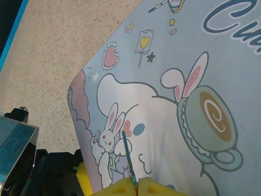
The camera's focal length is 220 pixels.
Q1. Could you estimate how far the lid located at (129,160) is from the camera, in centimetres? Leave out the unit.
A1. 11.2

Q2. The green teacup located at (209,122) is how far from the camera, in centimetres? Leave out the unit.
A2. 9.0

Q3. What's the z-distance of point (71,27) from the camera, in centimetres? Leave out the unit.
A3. 35.6

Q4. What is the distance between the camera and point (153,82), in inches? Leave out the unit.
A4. 4.6

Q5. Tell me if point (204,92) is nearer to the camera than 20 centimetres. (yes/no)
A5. Yes.

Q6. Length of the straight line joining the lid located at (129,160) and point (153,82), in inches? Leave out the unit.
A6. 1.7

